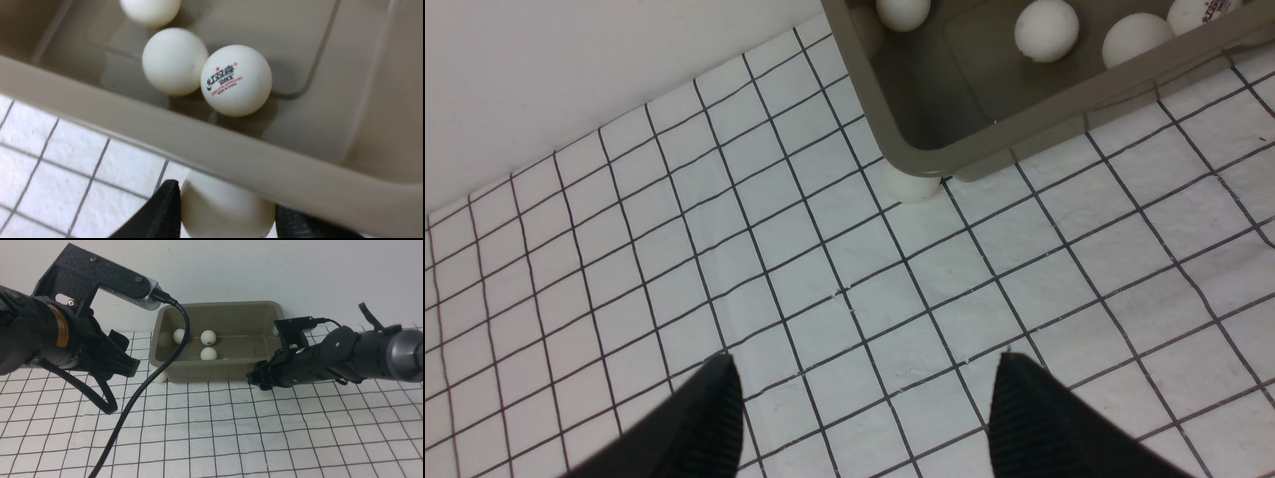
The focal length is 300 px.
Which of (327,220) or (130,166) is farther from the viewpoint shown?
(130,166)

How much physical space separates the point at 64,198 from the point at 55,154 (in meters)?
0.035

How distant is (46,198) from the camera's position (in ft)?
0.701

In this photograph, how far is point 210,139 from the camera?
0.102m

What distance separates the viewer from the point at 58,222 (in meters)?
0.206

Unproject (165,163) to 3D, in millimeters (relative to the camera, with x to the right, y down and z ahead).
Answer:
(-35, 27, 203)

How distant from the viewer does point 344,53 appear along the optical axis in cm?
19.5

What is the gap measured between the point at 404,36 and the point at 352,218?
13.9 centimetres

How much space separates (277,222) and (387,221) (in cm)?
4.0

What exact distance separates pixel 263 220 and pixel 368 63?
135 mm

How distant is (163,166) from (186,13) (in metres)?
0.114

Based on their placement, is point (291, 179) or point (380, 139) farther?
point (380, 139)

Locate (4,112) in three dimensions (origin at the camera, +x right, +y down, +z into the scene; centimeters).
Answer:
(-17.6, -0.9, 24.8)

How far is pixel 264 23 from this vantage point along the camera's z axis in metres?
0.212

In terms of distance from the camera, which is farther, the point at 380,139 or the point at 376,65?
the point at 376,65

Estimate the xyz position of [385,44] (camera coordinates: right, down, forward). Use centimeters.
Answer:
(10.6, -5.0, 19.0)

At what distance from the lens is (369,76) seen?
0.613 ft

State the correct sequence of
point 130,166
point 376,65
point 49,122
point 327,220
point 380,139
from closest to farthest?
point 327,220 < point 380,139 < point 376,65 < point 130,166 < point 49,122

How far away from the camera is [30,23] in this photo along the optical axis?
22.9 cm

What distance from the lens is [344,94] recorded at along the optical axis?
18.6 cm

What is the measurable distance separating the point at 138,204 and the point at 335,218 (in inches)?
5.65

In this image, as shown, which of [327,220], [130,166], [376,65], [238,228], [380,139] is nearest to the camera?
[327,220]

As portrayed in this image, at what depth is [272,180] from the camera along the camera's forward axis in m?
0.093
